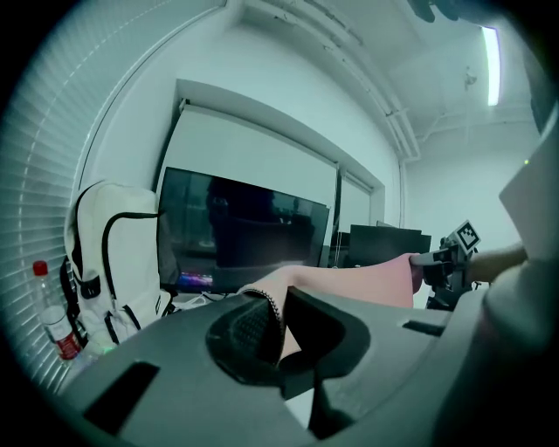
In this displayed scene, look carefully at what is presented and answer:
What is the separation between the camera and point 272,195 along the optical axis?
17.45 inches

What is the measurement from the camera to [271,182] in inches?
32.47

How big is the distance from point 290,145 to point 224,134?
467 millimetres

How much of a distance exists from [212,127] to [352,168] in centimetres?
128.7

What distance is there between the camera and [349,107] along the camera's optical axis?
1.078 metres

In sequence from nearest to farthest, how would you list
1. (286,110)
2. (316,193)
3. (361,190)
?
(286,110)
(316,193)
(361,190)

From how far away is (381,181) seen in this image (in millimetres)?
1376

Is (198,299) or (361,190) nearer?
(198,299)

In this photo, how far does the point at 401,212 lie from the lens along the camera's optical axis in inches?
78.56

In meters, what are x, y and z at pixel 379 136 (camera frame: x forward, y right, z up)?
(1.480, 1.472, 1.297)

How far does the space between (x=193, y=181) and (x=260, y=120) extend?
701mm

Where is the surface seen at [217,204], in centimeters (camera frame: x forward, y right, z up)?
(36.6, -18.8, 5.5)

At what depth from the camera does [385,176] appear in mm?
1505

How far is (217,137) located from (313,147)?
0.735m

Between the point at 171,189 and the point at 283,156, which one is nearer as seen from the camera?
the point at 171,189

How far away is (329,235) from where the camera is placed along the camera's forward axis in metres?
1.126

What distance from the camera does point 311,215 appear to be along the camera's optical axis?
1.733 ft
